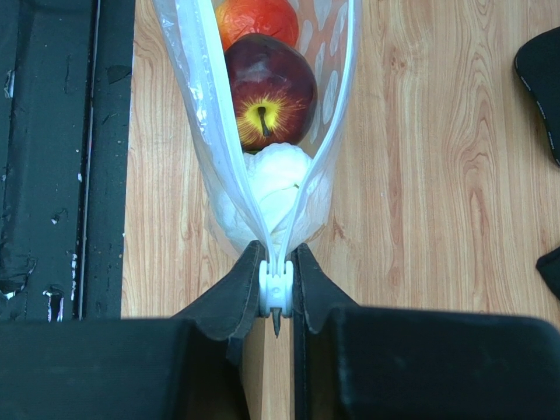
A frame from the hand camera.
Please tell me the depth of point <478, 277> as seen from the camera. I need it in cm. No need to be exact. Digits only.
40
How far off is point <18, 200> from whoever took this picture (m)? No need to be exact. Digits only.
0.32
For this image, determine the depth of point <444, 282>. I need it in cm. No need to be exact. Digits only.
39
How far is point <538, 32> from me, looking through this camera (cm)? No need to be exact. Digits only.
44
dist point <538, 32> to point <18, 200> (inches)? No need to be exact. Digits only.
23
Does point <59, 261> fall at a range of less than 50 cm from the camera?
Yes
